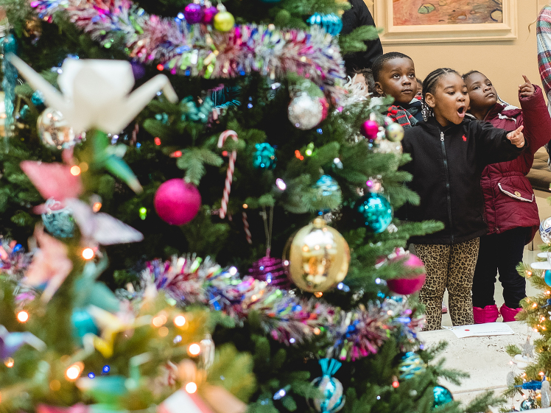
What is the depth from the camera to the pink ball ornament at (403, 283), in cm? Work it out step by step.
Opposite edges: (420, 259), (395, 292)
Actual size parallel to the image plane: about 6.6 cm
Size in pixels = sqrt((420 - 395)^2 + (292 - 259)^2) = 41 px
Focal length: about 2040 px
Depth = focal length * actual size / size in pixels = 2040 * 6.6 / 41 = 328.4 cm
